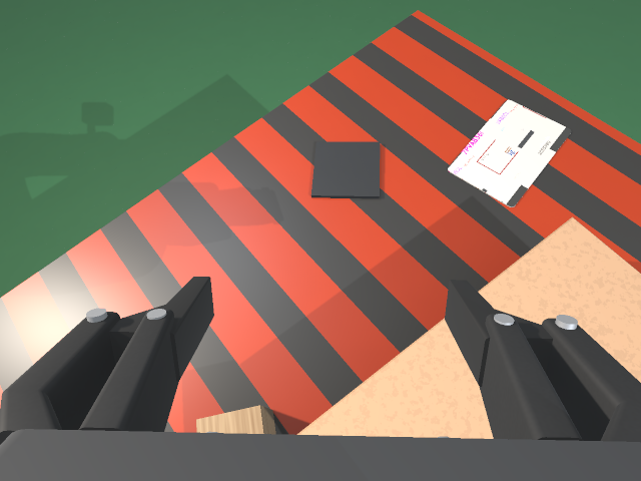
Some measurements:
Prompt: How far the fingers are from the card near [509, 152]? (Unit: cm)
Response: 23.7 cm

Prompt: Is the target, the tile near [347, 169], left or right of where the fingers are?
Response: right

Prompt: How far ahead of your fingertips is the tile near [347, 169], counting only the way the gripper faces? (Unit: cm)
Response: 19.1 cm

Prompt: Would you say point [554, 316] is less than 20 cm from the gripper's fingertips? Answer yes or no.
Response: yes

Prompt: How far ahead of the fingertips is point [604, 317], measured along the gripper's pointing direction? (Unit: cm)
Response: 6.0 cm

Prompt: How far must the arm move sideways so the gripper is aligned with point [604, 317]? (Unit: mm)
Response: right by 133 mm

